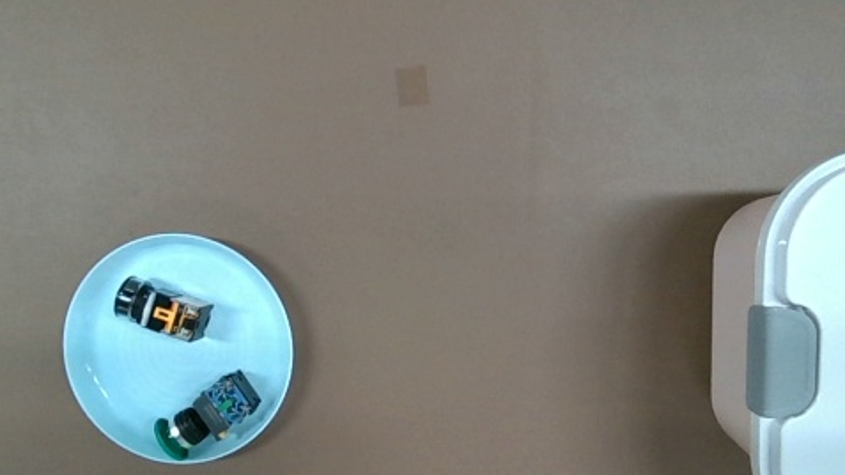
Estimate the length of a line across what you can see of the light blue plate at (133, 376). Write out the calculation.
Actual span ≈ 18.6 cm
Edges: (64, 349), (293, 349)
Apparent span = 293 - 64 = 229 px
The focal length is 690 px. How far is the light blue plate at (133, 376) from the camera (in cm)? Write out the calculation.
Depth = focal length · actual span / apparent span = 690 · 18.6 / 229 = 56.0 cm
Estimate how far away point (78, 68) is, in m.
0.547
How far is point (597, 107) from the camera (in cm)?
53.0
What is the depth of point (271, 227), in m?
0.551
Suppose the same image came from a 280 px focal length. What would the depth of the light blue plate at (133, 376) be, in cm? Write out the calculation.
Depth = focal length · actual span / apparent span = 280 · 18.6 / 229 = 22.7 cm
